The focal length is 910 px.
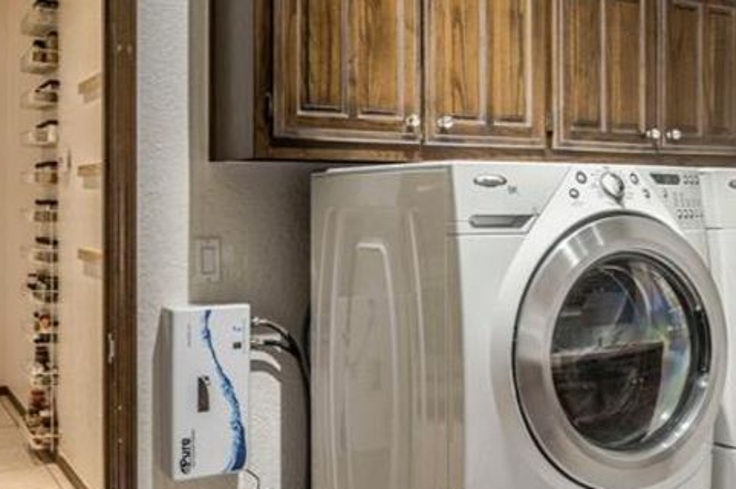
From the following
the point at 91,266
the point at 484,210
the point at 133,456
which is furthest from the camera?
the point at 91,266

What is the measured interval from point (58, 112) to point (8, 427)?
1.95 metres

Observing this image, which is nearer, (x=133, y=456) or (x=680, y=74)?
(x=133, y=456)

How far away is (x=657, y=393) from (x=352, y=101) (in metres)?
0.98

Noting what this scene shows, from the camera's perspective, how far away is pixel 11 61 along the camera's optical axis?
6.08 meters

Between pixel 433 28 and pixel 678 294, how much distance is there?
894 mm

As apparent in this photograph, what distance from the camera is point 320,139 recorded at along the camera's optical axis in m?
2.15

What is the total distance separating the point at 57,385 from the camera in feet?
15.2

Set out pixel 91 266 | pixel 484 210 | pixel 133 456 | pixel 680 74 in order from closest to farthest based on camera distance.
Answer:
pixel 484 210 < pixel 133 456 < pixel 680 74 < pixel 91 266

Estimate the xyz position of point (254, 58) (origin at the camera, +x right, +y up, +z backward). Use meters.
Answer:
(-0.26, 0.43, -2.09)

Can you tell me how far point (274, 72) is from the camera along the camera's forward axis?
209cm

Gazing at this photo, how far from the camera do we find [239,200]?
247cm

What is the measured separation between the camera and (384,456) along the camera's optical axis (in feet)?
6.90

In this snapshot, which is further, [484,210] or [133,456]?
[133,456]

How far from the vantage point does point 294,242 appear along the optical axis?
2550 mm

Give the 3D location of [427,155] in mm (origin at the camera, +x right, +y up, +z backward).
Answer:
(157, 233, -2322)

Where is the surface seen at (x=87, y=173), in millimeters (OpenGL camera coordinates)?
(-1173, 307, -3879)

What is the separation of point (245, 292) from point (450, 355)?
2.74ft

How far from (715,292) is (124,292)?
1.43m

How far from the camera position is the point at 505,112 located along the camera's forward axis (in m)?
2.43

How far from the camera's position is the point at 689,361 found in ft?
6.73

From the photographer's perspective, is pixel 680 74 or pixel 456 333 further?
pixel 680 74

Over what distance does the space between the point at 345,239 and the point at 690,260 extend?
0.81m
